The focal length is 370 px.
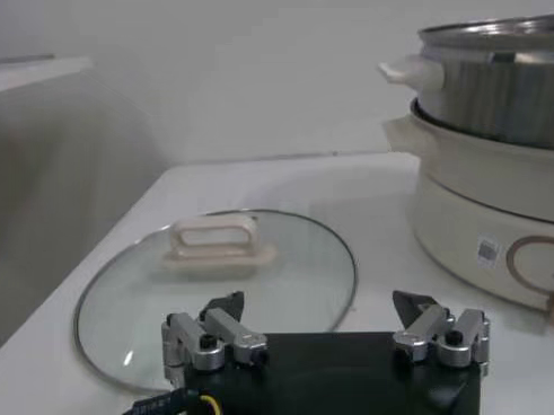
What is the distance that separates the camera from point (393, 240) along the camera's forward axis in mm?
430

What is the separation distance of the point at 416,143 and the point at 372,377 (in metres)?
0.252

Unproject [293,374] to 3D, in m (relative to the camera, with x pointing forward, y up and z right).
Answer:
(0.141, -0.064, 0.007)

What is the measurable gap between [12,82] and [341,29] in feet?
1.528

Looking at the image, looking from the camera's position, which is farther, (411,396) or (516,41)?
(516,41)

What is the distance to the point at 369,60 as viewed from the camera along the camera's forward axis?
0.627 m

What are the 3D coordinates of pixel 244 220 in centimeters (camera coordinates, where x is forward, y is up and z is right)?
(37.1, -1.3, -3.2)

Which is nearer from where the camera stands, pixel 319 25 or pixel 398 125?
pixel 398 125

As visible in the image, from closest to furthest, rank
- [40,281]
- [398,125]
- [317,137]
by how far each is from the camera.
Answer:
[398,125], [317,137], [40,281]

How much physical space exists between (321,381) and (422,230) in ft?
0.950

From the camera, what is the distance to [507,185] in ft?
0.900

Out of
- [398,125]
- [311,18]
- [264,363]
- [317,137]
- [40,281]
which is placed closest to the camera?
[264,363]

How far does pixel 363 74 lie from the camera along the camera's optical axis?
2.096ft

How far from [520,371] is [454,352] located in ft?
0.579

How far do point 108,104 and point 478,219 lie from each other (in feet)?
2.136

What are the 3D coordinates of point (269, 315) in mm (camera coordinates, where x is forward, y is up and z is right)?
(343, -99, -7)

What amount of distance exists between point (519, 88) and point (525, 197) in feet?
0.268

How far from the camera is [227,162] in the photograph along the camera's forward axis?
0.723 m

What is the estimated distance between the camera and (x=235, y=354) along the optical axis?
153 mm

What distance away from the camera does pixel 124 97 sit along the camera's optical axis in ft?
2.264

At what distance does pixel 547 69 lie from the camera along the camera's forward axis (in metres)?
0.224

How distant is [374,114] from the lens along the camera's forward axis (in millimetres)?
667

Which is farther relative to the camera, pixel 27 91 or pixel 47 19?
pixel 27 91
